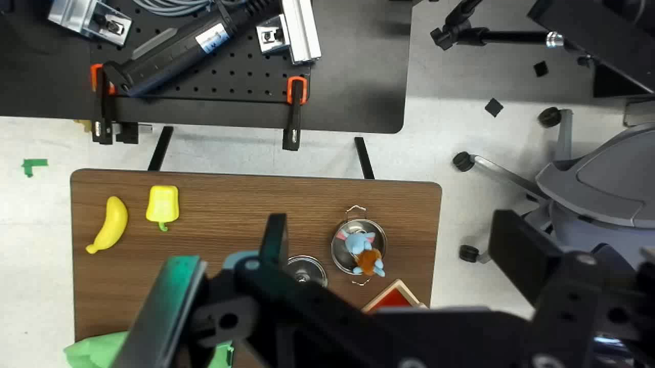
Give me the range from the camera to the metal pot seen at <342, 255>. Report lengths in cm. A rough figure will do.
Answer: Its depth is about 68 centimeters.
Along the viewing direction, how far away is the wooden table seen at <220, 220>? Report lengths in cm. A rough figure will do.
Answer: Roughly 64 centimeters.
Estimate the distance that separates the yellow bell pepper seen at <164, 204> and the banana seen at <115, 222>. Report lengths in cm. A rough figure will do.
Answer: 8 centimeters
Measure how far the toy elephant seen at <365, 252> and the pot lid seen at <309, 266> are from each other. Report lengths in cm. A rough figure will do.
Answer: About 10 centimeters, straight-line.
Figure out the length of the yellow bell pepper seen at <164, 204>. Report lengths in cm. A rough figure will do.
Answer: Approximately 8 centimeters.
Estimate the distance that separates the wooden table seen at <220, 220> and the green cloth seen at <105, 350>. Report lengths in cm. A rough figure will do.
Answer: ~28 centimeters
